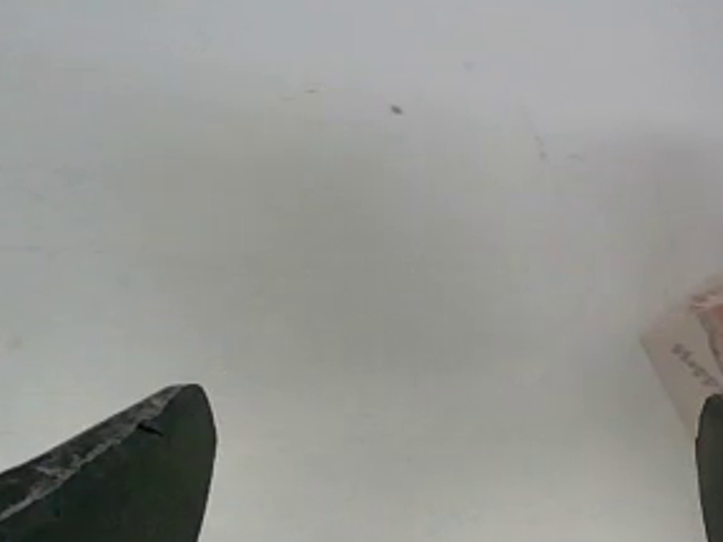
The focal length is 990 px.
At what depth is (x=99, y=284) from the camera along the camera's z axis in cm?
44.5

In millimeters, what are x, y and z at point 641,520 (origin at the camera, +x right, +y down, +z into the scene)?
(169, 151, 574)

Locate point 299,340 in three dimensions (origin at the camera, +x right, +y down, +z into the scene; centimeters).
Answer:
(-2.9, 3.4, 48.9)

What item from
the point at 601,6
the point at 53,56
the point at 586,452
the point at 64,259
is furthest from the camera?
the point at 601,6

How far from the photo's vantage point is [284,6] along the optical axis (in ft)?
1.817

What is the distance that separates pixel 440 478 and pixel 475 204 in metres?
0.168

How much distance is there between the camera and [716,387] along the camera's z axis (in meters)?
0.600

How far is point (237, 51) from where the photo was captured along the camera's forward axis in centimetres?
52.6

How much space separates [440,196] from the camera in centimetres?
57.0

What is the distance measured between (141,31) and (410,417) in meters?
0.233

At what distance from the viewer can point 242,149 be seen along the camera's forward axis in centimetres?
50.8

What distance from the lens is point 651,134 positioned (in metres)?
0.702

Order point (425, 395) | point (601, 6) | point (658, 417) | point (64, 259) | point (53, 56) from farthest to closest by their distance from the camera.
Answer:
point (601, 6) > point (658, 417) > point (425, 395) > point (53, 56) > point (64, 259)

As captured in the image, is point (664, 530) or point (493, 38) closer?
point (664, 530)

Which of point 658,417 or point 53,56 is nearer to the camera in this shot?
point 53,56

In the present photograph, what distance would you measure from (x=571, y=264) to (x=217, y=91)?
243 mm

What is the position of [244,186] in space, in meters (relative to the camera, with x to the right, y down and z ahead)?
(-0.056, -0.041, 0.501)

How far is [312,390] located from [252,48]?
184 millimetres

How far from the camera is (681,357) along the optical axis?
2.000ft

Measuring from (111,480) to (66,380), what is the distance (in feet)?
1.057

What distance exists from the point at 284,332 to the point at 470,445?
12.1cm

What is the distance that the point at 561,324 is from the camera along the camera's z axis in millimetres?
590

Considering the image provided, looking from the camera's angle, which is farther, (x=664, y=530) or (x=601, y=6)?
(x=601, y=6)
